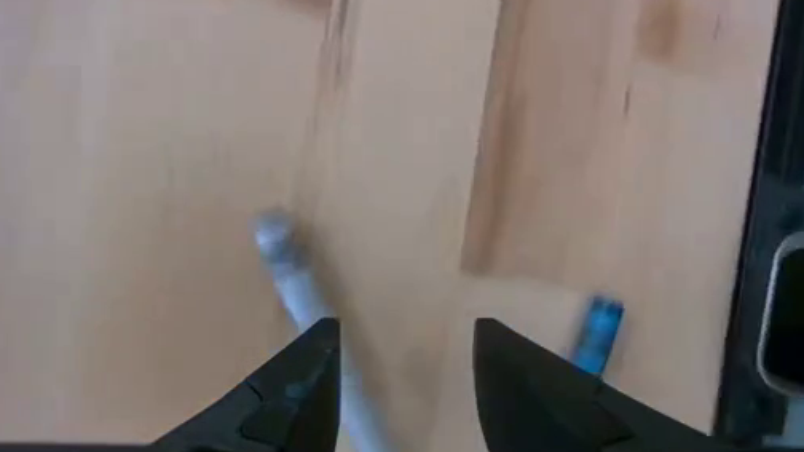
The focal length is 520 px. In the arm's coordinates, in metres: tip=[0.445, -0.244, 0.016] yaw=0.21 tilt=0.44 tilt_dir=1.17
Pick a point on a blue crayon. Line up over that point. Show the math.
Blue crayon: pixel (597, 334)
Going straight down, the gripper lands at: (384, 332)
Error right in the image: about 0.059 m
Error up in the image: about -0.002 m
Image right, in the arm's axes = (cos(yaw), sin(yaw)) = (cos(0.21), sin(0.21)) = (0.978, 0.208)
Image up, in the arm's axes = (-sin(yaw), cos(yaw)) = (-0.208, 0.978)
Move = error right * image right + error up * image up = 0.059 * (0.978, 0.208) + (-0.002) * (-0.208, 0.978) = (0.058, 0.010) m
Goal = tip + move = (0.445, -0.244) + (0.058, 0.010) = (0.503, -0.234) m
Distance to move = sqrt(0.058^2 + 0.010^2) = 0.059 m
Lined up already (within 0.02 m)? 0.059 >= 0.02, so no
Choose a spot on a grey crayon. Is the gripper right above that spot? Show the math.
Grey crayon: pixel (305, 301)
Going straight down, the gripper lands at: (384, 332)
Error right in the image: about -0.021 m
Error up in the image: about 0.008 m
Image right, in the arm's axes = (cos(yaw), sin(yaw)) = (cos(0.21), sin(0.21)) = (0.978, 0.208)
Image up, in the arm's axes = (-sin(yaw), cos(yaw)) = (-0.208, 0.978)
Move = error right * image right + error up * image up = -0.021 * (0.978, 0.208) + 0.008 * (-0.208, 0.978) = (-0.022, 0.003) m
Goal = tip + move = (0.445, -0.244) + (-0.022, 0.003) = (0.423, -0.241) m
Distance to move = sqrt((-0.022)^2 + 0.003^2) = 0.022 m
Lined up (within 0.02 m)? 0.022 >= 0.02, so no
